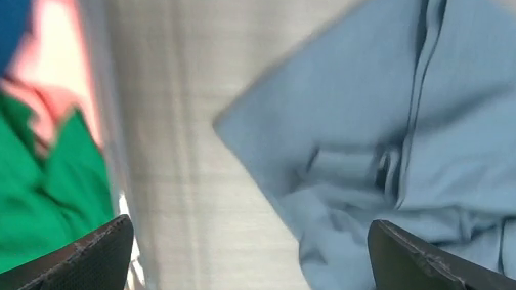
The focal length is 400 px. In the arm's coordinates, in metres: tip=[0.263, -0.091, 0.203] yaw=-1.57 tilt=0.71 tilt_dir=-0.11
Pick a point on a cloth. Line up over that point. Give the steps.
Cloth: at (427, 116)
Going straight down, the gripper lands at: (234, 159)
Gap right in the picture ≈ 0.159 m
Gap up in the picture ≈ 0.035 m
Picture right, in the arm's axes = (cos(yaw), sin(yaw)) = (cos(-1.57), sin(-1.57)) = (0.001, -1.000)
Picture up, in the arm's axes = (-sin(yaw), cos(yaw)) = (1.000, 0.001)
Move = gap right × picture right + gap up × picture up = 0.159 × (0.001, -1.000) + 0.035 × (1.000, 0.001) = (0.035, -0.159) m
New position = tip + move = (0.263, -0.091) + (0.035, -0.159) = (0.298, -0.250) m
Distance to move = √(0.035² + (-0.159)²) = 0.163 m
Lined up before moving (within 0.02 m)? 0.163 ≥ 0.02, so no
